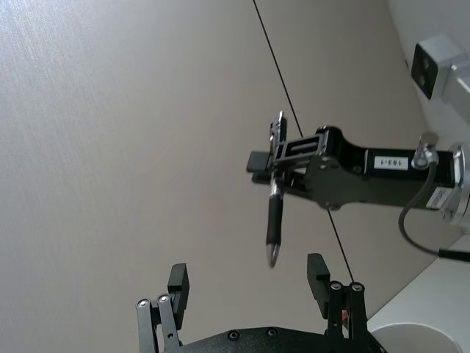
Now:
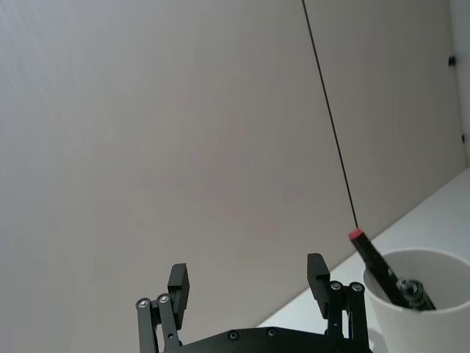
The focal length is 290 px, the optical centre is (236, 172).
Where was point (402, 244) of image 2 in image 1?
[406, 319]
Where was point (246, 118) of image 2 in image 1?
[245, 205]
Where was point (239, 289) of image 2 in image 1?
out of view
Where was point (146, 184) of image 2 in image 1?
[157, 270]
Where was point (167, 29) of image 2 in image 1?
[178, 137]
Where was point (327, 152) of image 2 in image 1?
[321, 230]
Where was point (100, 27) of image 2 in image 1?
[124, 140]
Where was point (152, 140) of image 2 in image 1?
[163, 229]
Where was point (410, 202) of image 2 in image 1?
[410, 274]
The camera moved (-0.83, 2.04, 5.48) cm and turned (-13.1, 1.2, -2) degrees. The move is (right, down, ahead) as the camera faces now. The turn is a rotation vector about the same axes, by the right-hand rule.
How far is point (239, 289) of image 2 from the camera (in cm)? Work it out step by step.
Same point in image 1: out of view, so can't triangulate
Depth by eye: about 39.1 cm
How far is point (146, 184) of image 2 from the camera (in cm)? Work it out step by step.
Same point in image 1: (157, 270)
Lens distortion: small
Without the rotation = (157, 270) rotated by (13.1, -1.2, 2) degrees = (152, 198)
Parallax in y = 198 - 184 = 14 px
Pixels from centre = 198 - 172 = 26 px
Depth = (focal length * move down - pixels from centre * move ahead) / parallax = (290 * 2.04 - 26 * 5.48) / 14 = (591.6 - 142.48) / 14 = 449.12 / 14 = 32.1 cm
